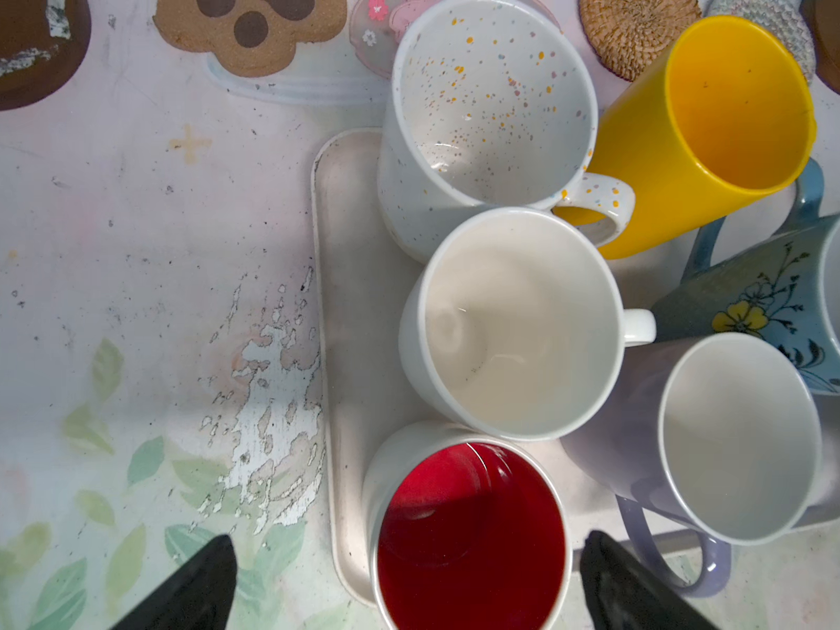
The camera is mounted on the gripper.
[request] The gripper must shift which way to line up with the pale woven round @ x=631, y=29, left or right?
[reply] right
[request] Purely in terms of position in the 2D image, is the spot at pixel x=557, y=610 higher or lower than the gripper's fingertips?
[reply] lower
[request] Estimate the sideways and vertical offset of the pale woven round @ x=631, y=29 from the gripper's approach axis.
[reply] right: 17.2 centimetres; up: 16.1 centimetres
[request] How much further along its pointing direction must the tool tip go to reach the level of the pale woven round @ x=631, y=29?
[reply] 28.1 centimetres
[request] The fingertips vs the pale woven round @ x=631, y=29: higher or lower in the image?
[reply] lower
